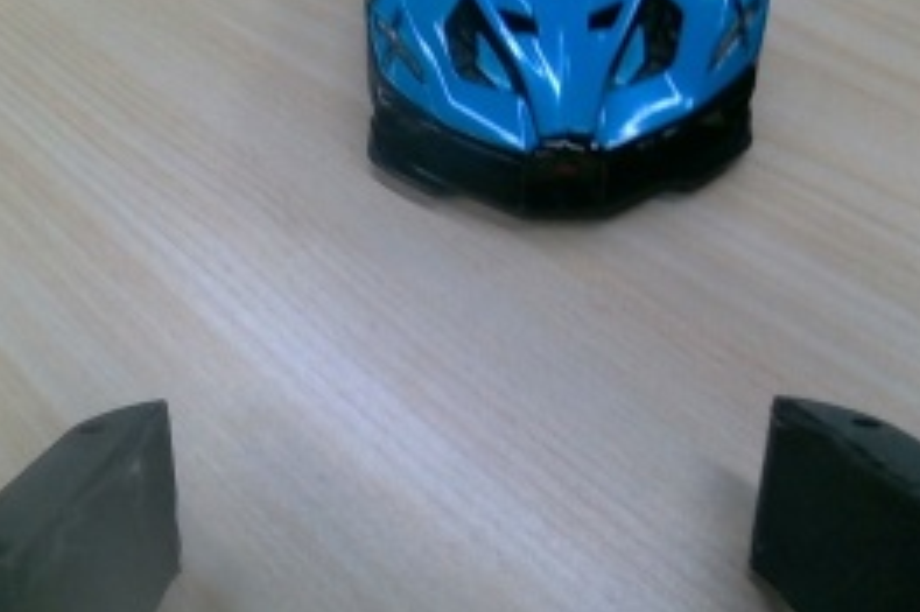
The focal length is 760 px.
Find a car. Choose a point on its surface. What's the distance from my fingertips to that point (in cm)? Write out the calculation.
Where the fingertips would meet: at (457, 438), depth ≈ 11.2 cm
Car: at (561, 85), depth ≈ 12.3 cm
Ahead = object depth - fingertip depth = 12.3 - 11.2 = 1.1 cm
Right of the fingertips ≈ 1.8 cm
Down from the fingertips ≈ -5.6 cm
Straight-line distance = sqrt(ahead^2 + right^2 + down^2) = sqrt(1.1^2 + 1.8^2 + (-5.6)^2) = 6.0 cm
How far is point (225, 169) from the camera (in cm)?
14.5
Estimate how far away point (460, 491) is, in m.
0.111
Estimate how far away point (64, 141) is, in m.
0.154
